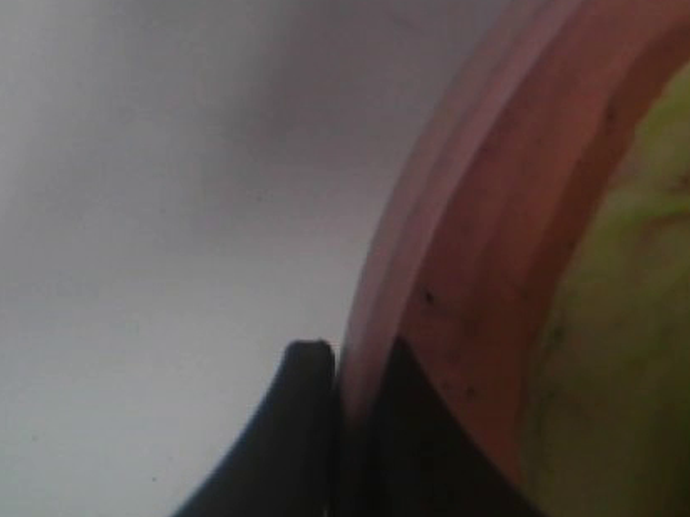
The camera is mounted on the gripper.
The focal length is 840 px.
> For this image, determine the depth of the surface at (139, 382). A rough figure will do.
9 inches
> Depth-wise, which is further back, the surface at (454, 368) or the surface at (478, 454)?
the surface at (454, 368)
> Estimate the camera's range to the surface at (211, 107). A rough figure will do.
8 inches
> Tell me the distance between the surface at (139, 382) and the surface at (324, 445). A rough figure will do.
6 inches
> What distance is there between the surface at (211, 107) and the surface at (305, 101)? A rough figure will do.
1 inch
